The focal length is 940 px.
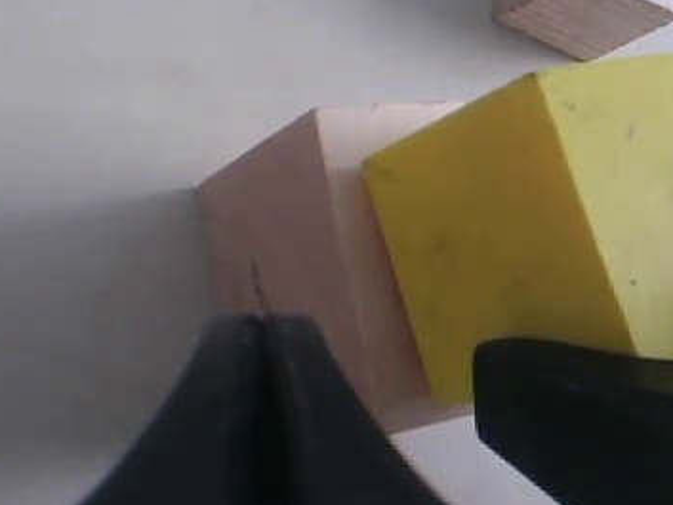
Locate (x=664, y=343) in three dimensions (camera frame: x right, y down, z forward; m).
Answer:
(0.058, 0.016, 0.177)

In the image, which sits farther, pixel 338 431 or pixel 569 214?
pixel 569 214

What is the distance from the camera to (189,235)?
292 mm

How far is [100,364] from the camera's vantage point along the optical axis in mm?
271

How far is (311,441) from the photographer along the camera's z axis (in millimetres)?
88

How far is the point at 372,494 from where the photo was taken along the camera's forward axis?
0.08 metres

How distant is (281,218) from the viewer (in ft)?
0.82

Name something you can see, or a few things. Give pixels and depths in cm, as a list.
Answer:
- large cube [294, 237]: 24.4 cm
- yellow cube [588, 218]: 17.6 cm

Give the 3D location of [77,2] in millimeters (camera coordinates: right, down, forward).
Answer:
(-82, -79, 287)

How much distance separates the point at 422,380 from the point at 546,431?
0.174 ft

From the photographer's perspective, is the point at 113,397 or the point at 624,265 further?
the point at 113,397

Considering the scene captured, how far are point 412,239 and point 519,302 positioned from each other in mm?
33

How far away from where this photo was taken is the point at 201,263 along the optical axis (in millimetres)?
293

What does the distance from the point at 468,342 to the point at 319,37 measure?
16.3cm

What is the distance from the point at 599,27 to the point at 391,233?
193mm

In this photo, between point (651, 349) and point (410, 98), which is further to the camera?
point (410, 98)

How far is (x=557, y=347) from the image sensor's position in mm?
182

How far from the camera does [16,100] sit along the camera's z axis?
27.2 cm
